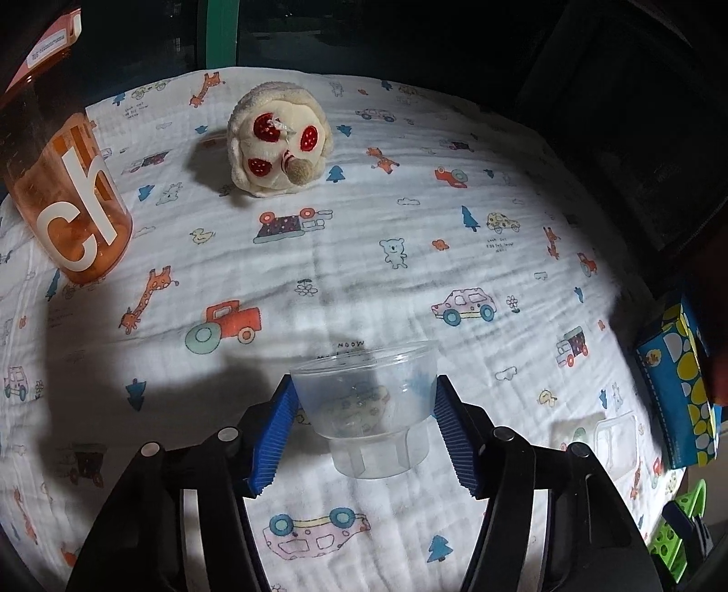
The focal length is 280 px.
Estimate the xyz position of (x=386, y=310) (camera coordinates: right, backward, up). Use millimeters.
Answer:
(14, -174, -1)

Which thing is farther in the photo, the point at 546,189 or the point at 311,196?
the point at 546,189

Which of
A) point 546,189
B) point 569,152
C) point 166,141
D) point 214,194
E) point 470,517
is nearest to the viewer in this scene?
point 470,517

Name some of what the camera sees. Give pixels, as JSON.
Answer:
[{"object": "clear cup", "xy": [367, 410]}]

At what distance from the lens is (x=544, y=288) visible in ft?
0.72

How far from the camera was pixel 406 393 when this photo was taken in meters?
0.10

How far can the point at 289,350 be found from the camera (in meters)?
0.15

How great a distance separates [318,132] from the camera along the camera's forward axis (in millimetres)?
166

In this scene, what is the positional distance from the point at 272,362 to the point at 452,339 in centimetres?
11.2

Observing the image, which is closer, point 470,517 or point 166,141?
point 470,517

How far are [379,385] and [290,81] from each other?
365 millimetres

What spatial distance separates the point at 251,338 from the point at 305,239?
0.259ft

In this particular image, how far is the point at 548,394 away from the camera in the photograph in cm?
17.0

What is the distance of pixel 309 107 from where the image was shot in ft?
0.49

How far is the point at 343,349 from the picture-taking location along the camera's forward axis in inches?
6.16

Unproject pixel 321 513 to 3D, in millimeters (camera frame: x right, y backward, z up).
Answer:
(-21, -113, -102)

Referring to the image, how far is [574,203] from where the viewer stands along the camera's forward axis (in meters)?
0.34

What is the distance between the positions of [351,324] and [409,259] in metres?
0.07
